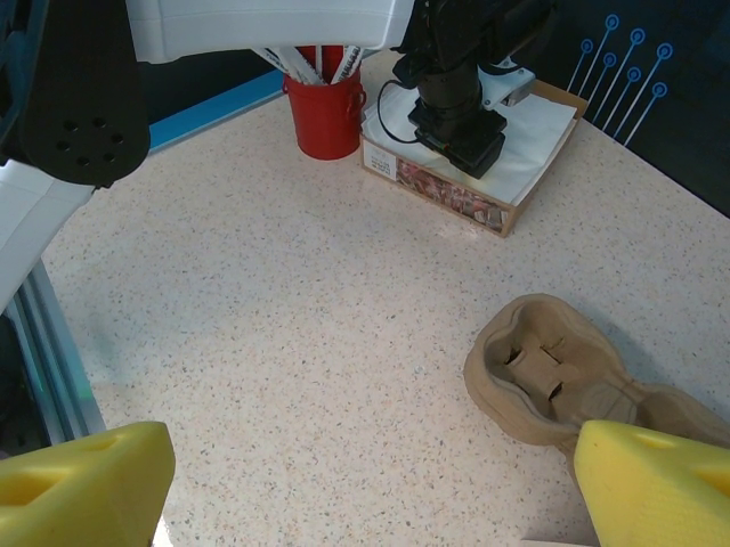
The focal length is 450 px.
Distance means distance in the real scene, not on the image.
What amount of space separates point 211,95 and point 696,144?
2.179 feet

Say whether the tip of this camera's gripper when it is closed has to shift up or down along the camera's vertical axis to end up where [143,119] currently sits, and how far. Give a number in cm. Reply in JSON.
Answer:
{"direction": "up", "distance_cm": 12.4}

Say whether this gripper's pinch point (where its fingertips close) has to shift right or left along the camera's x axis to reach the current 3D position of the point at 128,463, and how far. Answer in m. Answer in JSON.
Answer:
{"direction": "left", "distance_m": 0.043}

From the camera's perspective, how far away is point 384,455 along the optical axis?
0.408 metres

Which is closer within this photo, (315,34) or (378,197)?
(315,34)

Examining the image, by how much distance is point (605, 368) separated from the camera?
0.356m

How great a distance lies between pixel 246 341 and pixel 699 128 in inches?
22.30

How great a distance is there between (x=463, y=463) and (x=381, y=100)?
426 mm

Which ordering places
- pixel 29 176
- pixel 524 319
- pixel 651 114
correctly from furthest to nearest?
pixel 651 114 → pixel 524 319 → pixel 29 176

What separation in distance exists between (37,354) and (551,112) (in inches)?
26.48

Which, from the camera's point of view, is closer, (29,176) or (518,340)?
(29,176)

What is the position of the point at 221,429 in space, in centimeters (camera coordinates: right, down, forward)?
(-13.8, 14.4, 42.5)

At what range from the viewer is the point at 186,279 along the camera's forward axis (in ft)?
1.677

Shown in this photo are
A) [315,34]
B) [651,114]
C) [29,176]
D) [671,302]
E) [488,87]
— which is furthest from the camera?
[651,114]

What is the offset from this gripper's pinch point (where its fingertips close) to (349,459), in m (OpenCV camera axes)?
(-0.017, 0.132, 0.314)

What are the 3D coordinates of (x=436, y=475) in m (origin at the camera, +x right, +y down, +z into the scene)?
(0.062, 0.177, 0.398)

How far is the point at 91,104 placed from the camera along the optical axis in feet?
0.754

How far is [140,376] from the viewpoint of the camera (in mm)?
453

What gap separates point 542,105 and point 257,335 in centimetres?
46.7

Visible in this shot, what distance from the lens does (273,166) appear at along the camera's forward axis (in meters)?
0.598

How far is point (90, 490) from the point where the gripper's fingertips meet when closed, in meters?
0.051

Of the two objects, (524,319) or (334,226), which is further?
(334,226)

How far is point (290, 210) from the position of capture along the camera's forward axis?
559mm

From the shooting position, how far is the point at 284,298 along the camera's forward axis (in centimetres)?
49.5

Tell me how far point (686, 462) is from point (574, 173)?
1.882 ft

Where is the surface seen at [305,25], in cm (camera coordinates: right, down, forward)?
(-3.9, -15.9, 27.8)

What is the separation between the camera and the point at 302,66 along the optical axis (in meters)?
0.492
